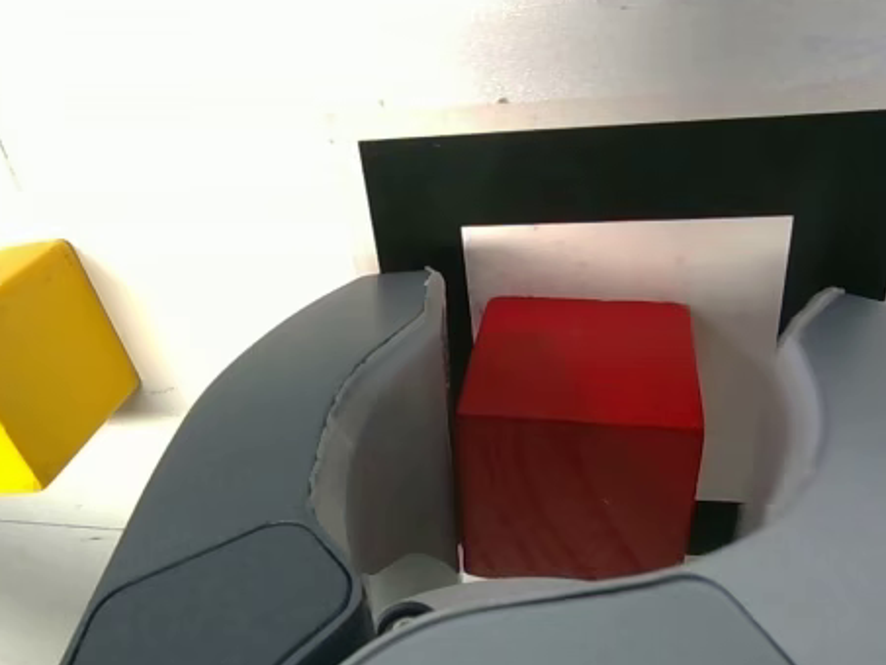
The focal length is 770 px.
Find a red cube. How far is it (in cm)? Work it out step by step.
Position in the image: (581, 421)
Edges: (456, 436), (702, 441)
Span in the image = √((702 − 456)² + (441 − 436)²) = 246 px
Actual span ≈ 3.8 cm
Distance = focal length × actual span ÷ span in the image = 770 × 3.8 ÷ 246 = 11.9 cm
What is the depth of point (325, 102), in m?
0.142
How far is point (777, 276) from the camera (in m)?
0.144
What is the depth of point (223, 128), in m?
0.149
